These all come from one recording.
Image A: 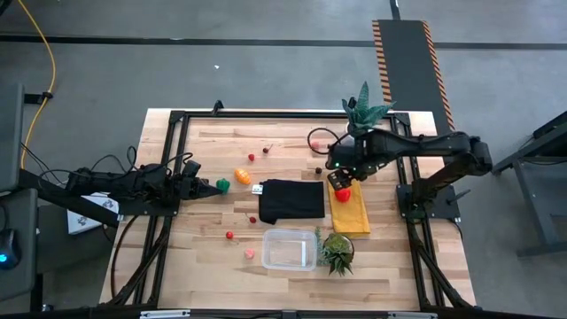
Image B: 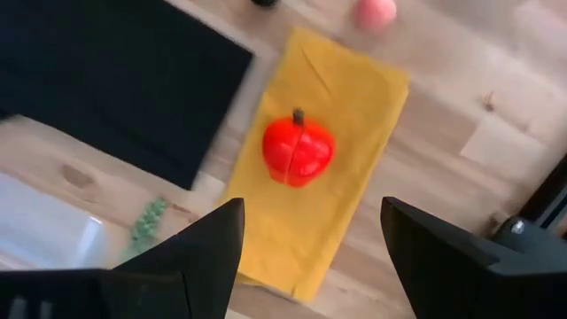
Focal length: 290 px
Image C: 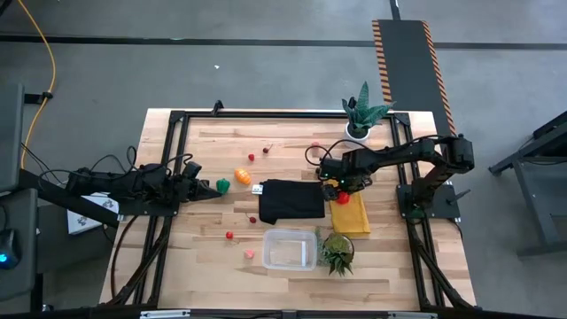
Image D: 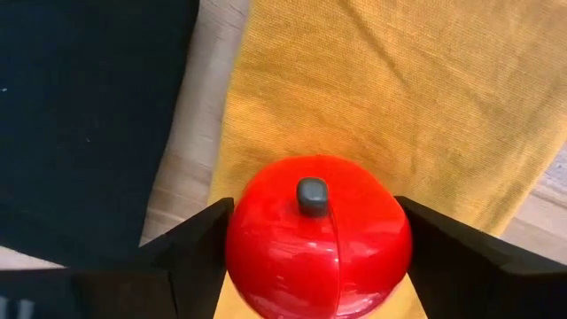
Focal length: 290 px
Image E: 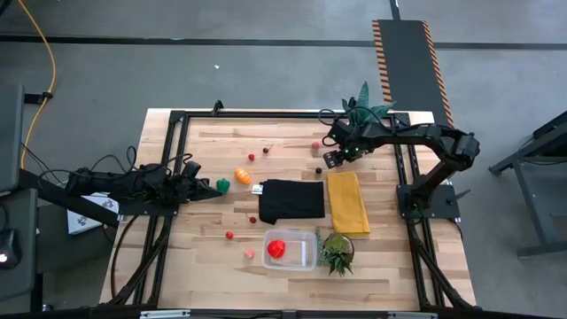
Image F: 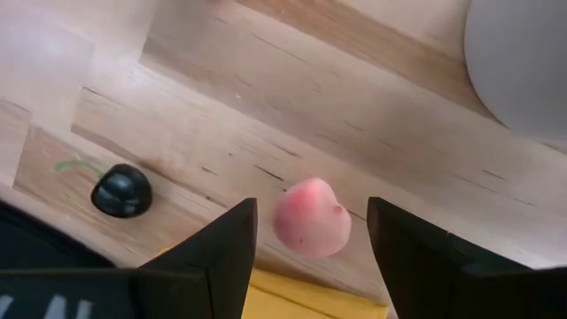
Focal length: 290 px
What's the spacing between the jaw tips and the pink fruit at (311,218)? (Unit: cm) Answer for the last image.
1.3 cm
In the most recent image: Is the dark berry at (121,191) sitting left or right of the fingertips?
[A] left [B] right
A
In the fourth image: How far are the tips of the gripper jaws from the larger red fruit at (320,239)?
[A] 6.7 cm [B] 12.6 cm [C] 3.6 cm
C
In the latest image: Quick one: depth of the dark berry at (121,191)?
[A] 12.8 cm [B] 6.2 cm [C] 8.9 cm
A
